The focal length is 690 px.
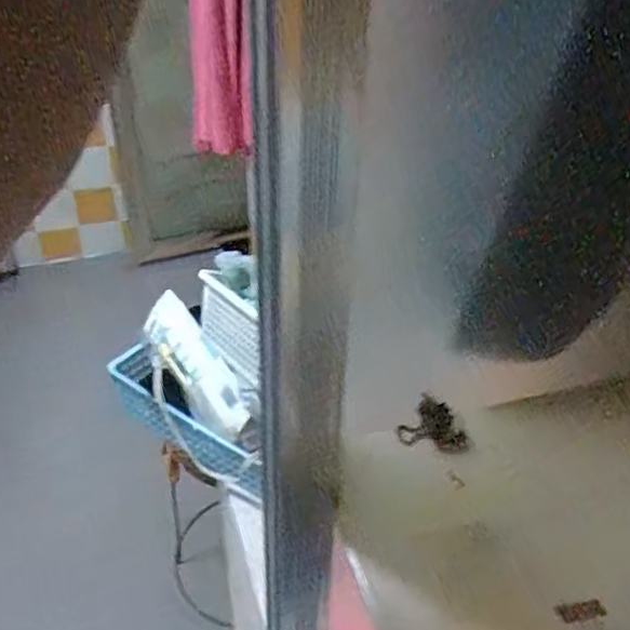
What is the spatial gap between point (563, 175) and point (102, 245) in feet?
7.175

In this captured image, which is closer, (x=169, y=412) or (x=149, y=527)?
(x=169, y=412)

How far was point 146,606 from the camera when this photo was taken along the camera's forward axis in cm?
152.5

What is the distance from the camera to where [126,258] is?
93.44 inches

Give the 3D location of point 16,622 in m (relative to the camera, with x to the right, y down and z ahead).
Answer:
(-0.664, 0.685, 1.523)

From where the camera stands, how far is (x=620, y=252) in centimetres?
43.5

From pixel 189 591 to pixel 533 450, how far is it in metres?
1.266

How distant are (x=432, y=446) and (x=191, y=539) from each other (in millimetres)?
1266

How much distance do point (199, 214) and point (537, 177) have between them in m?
1.851

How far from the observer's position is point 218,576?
1534 mm

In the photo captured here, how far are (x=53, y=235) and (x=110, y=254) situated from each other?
0.252m

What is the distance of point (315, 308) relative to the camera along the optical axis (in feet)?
1.129

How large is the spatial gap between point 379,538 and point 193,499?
1.237 meters

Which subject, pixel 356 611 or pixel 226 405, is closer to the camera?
pixel 356 611

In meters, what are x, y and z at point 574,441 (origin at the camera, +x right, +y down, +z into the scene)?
(0.170, 0.083, 0.456)

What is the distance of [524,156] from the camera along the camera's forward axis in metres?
0.377

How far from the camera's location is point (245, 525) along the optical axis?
851 millimetres

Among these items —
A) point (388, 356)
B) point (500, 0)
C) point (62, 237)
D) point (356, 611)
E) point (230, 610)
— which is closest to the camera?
point (500, 0)

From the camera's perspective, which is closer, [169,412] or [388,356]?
[388,356]

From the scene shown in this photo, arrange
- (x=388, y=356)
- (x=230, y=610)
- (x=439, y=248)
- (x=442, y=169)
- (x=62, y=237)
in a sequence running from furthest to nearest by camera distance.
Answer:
(x=62, y=237) → (x=230, y=610) → (x=388, y=356) → (x=439, y=248) → (x=442, y=169)

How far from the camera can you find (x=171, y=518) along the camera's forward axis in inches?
63.28

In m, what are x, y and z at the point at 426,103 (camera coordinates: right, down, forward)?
(0.051, -0.096, 0.312)

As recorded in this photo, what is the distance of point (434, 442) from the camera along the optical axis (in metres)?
0.444
